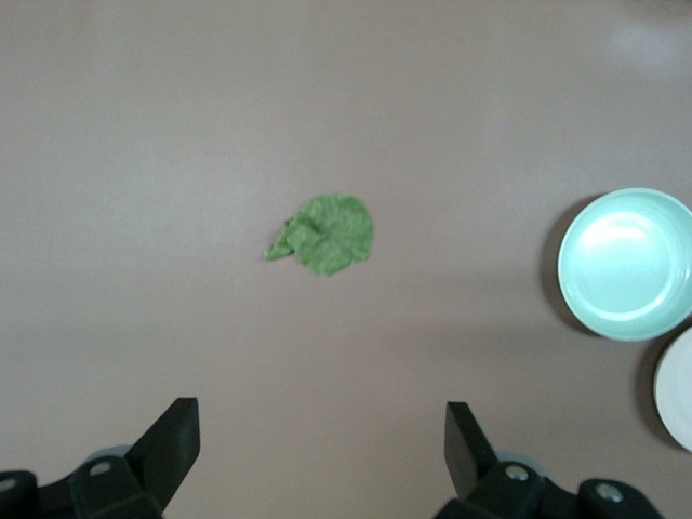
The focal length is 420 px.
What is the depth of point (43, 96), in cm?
55.4
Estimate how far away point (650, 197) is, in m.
0.543
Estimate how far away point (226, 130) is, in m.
0.558
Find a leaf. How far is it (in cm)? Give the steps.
Pixel: (324, 233)
Edge pixels: (287, 221), (372, 246)
Size in the image = √((372 - 287)² + (246 - 221)²) = 89 px
Physical size ≈ 11.8 cm
Depth = focal length · physical size / size in the image = 420 · 11.8 / 89 = 55.7 cm
